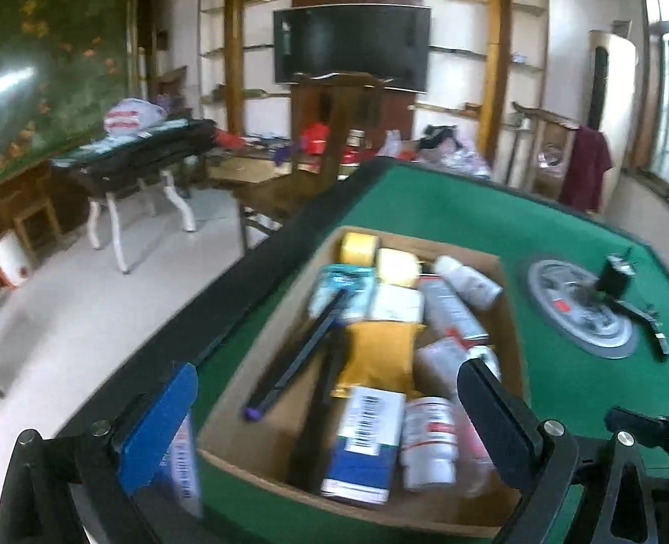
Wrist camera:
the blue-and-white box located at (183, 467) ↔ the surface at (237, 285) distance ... 20.4 cm.
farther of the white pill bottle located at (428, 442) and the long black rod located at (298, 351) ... The long black rod.
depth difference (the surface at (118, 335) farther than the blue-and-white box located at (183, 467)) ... 96.6 cm.
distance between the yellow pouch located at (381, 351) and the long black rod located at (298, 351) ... 6.4 cm.
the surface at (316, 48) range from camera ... 186.6 cm.
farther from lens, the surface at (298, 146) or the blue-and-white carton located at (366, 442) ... The surface at (298, 146).
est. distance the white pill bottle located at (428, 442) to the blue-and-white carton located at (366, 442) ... 3.6 cm.
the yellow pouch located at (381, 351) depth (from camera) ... 21.4 cm.
